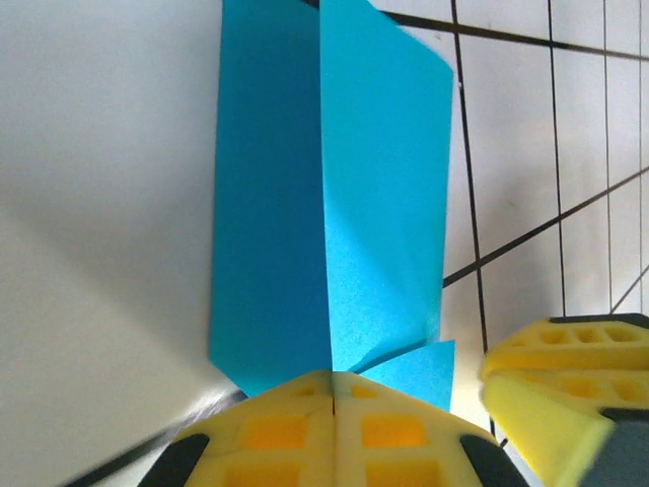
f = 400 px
From the camera's point of view, is the point at <434, 322> or the point at <584, 174> farther away? The point at <584, 174>
What distance separates the point at <403, 113> from the camera (cm)? Around 13.5 cm
Can you tell how far the point at <208, 216> is from the camera (cm)? Around 9.7 cm
